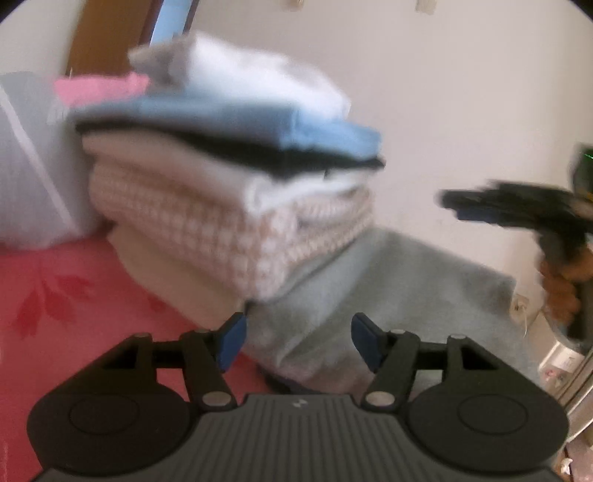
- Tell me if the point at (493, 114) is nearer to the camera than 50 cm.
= No.
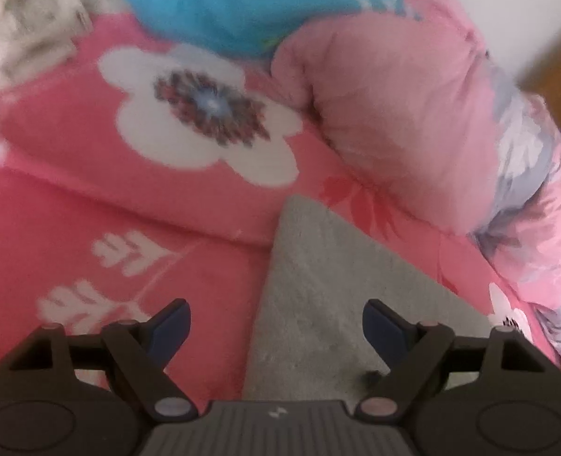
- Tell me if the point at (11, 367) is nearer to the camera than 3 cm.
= No.
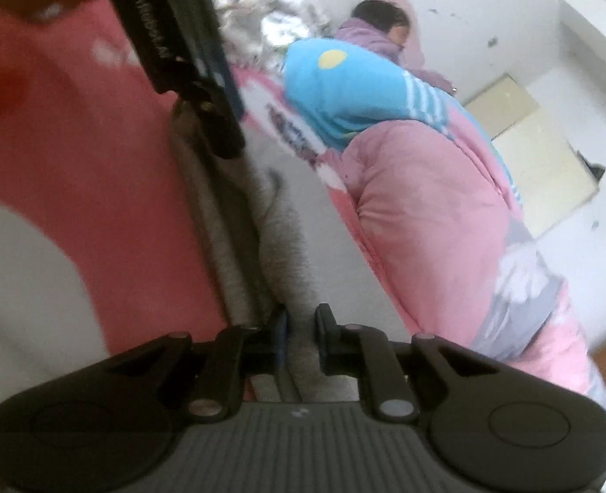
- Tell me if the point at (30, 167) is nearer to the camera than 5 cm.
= No.
